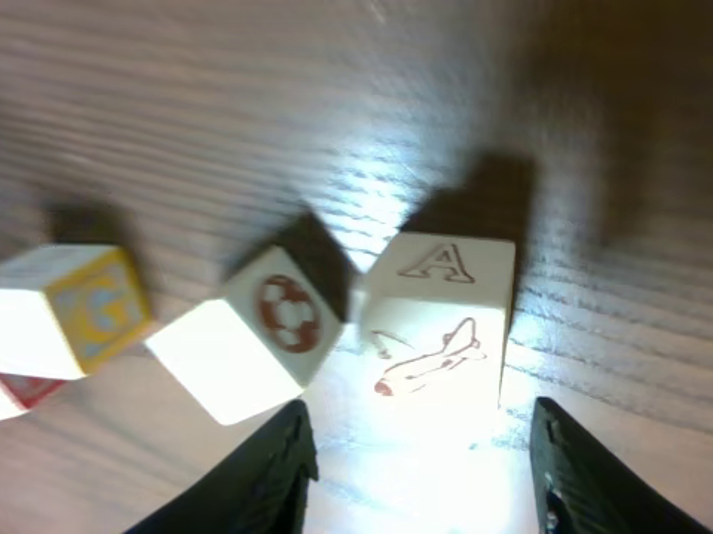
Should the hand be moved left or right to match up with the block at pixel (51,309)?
Left

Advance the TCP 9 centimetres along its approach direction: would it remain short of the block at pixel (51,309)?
No

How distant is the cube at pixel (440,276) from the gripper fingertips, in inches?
1.3 inches

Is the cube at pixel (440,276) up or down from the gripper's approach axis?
Up

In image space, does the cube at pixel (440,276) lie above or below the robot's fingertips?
Above

